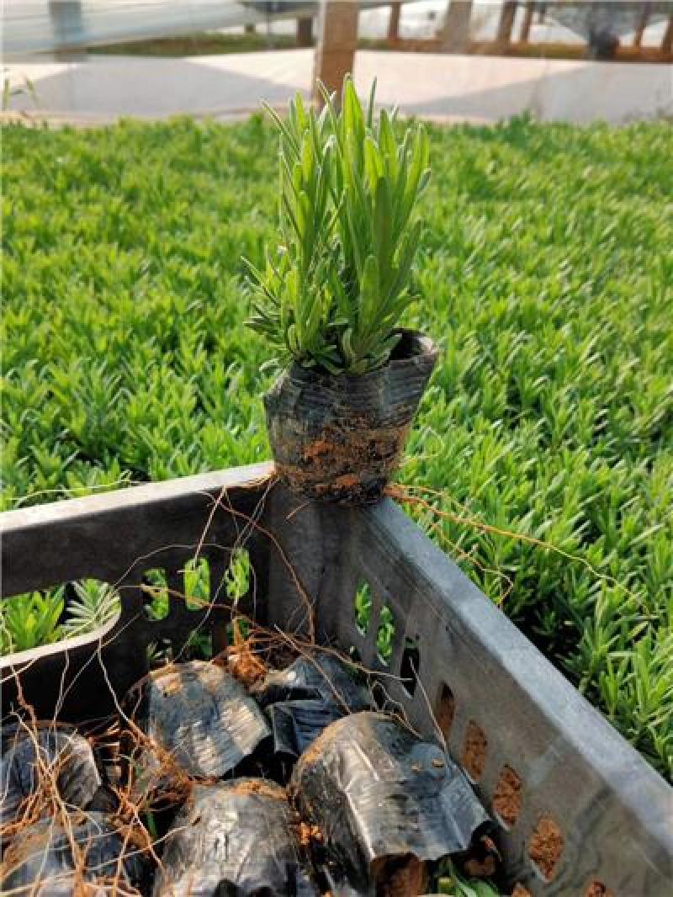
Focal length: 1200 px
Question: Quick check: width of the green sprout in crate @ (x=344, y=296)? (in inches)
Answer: 2.9

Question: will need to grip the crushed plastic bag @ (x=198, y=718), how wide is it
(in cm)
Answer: 6.9

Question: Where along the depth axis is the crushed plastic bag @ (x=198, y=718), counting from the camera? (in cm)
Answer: 59.6

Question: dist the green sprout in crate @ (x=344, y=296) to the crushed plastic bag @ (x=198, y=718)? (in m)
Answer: 0.221

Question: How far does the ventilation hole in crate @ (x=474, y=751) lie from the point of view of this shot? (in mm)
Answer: 586

